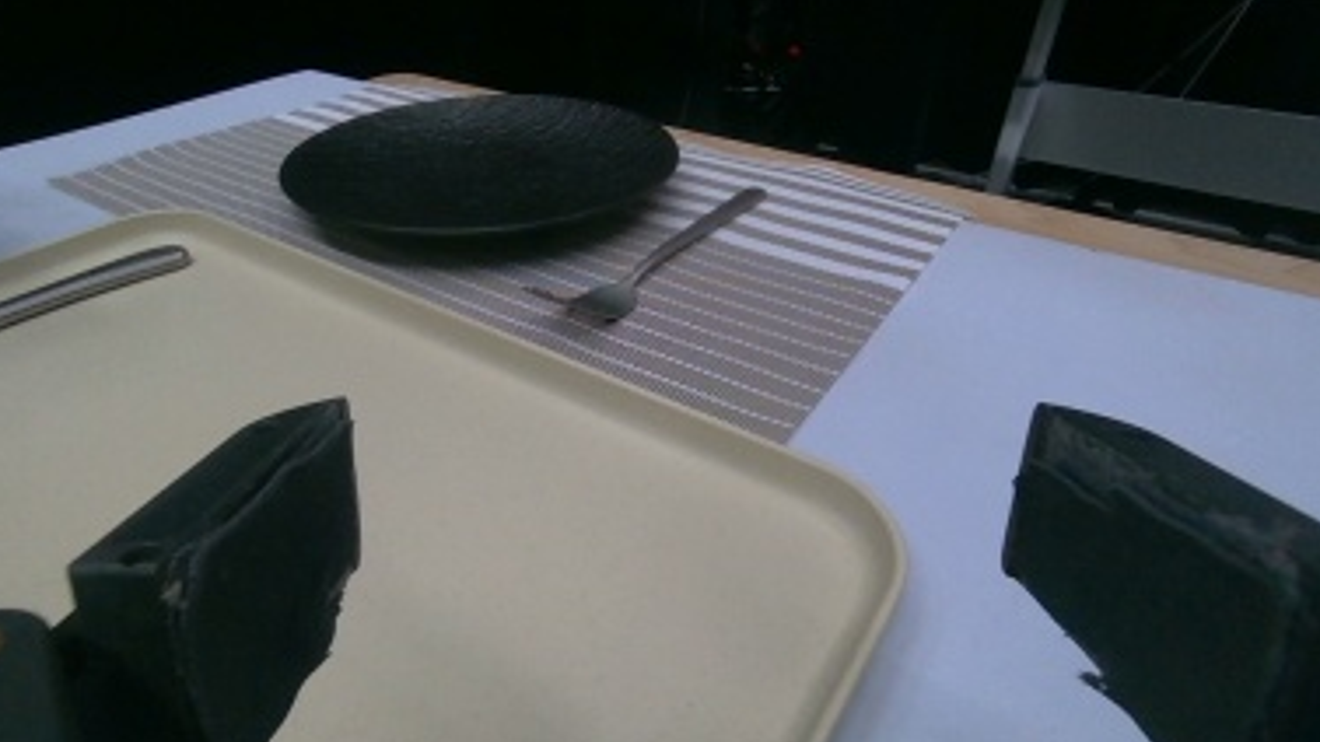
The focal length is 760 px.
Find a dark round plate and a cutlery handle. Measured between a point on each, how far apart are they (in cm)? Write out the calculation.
Dark round plate: at (477, 162), depth ≈ 43.4 cm
Cutlery handle: at (159, 260), depth ≈ 33.9 cm
Offset across the image ≈ 14.7 cm
Depth offset = 43.4 - 33.9 = 9.5 cm
Total distance = sqrt(offset across the image^2 + depth offset^2) = sqrt(14.7^2 + 9.5^2) = 17.5 cm
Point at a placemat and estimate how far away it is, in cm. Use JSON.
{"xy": [761, 309], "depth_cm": 31.8}
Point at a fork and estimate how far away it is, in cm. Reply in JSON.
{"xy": [607, 302], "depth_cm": 31.7}
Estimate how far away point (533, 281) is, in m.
0.337
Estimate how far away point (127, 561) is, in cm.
5.8
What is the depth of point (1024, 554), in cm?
9.1
